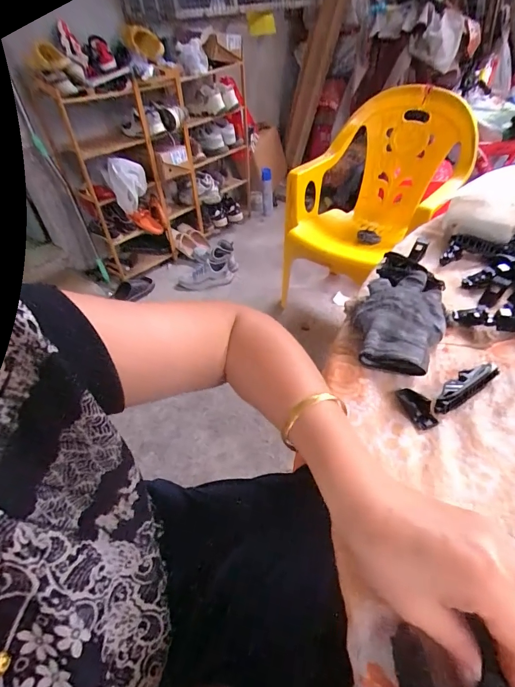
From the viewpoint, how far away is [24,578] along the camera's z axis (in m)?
0.200

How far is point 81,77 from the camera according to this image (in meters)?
1.178

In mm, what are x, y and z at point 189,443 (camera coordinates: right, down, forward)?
(-226, 332, 1189)

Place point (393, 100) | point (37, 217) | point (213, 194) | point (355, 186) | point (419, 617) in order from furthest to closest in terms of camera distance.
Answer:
point (355, 186) → point (213, 194) → point (37, 217) → point (393, 100) → point (419, 617)

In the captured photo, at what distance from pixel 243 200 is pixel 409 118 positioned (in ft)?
3.163

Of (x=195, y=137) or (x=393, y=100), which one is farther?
(x=195, y=137)

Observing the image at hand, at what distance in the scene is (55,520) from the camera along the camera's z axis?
228 millimetres

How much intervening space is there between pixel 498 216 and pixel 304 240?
0.907 meters

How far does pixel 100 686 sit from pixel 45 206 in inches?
68.45

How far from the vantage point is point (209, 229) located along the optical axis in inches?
81.51

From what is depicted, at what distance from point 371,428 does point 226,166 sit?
196.8cm

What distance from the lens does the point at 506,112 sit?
2.079 m

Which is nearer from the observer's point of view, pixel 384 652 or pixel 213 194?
pixel 384 652

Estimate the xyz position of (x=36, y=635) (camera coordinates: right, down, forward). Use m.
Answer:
(-0.131, 0.174, 0.213)

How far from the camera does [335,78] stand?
2151 mm

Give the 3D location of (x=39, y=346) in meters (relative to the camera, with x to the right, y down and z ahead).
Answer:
(-0.125, 0.002, 0.204)

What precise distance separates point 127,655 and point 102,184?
1559mm

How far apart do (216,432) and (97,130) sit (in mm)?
1398

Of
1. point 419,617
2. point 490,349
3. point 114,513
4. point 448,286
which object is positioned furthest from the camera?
point 448,286

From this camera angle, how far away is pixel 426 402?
316 millimetres

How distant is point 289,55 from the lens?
1.833 metres

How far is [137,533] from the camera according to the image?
27.0 cm

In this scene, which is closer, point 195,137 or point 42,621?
point 42,621
